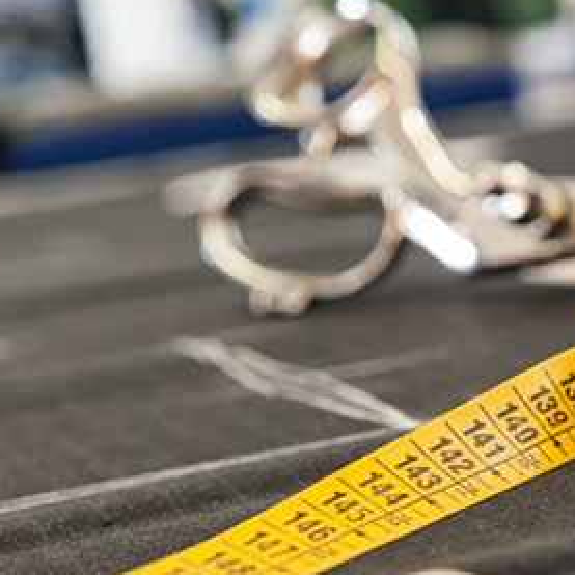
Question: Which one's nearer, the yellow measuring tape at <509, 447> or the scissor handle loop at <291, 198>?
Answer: The yellow measuring tape

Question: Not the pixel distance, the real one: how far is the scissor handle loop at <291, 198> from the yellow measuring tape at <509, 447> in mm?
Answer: 199 mm

